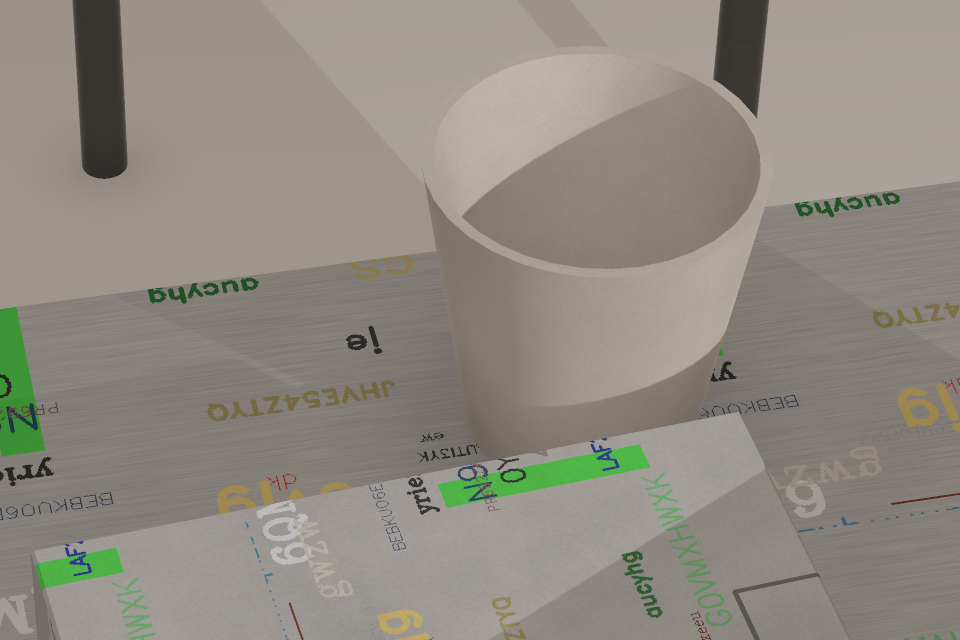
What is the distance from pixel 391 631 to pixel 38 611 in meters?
0.083

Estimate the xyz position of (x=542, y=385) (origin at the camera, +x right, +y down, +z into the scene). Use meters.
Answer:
(0.015, 0.016, 0.919)

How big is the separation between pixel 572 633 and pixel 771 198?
1.501m

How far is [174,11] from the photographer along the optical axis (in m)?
2.426

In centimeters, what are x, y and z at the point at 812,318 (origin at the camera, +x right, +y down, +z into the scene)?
(8.8, 0.0, 100.1)

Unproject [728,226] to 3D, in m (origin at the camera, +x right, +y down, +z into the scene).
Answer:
(0.062, -0.023, 0.940)

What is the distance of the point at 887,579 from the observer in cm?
93.3

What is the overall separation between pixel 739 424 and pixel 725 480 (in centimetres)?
1.9

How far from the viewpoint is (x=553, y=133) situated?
0.955 meters

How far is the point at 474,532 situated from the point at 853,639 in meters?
0.121

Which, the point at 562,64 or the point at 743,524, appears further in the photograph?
the point at 562,64

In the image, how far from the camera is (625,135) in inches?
37.60

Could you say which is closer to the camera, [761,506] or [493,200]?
[761,506]

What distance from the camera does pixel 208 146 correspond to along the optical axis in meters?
2.331

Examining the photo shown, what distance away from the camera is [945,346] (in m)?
0.994

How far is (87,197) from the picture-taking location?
2.294 m

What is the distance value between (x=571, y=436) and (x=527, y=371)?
0.082 ft

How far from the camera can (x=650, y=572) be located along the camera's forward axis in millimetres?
839

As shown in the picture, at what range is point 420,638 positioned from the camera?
822 millimetres

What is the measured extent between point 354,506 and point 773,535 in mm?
94
